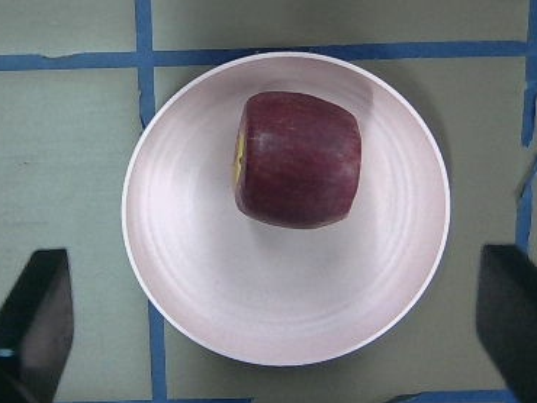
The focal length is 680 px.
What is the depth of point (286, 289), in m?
0.44
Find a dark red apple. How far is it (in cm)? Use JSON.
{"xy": [296, 151], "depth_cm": 34.9}
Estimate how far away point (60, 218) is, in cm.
43.8
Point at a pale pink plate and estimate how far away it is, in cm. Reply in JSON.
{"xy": [261, 293], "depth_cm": 43.9}
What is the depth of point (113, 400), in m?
0.46
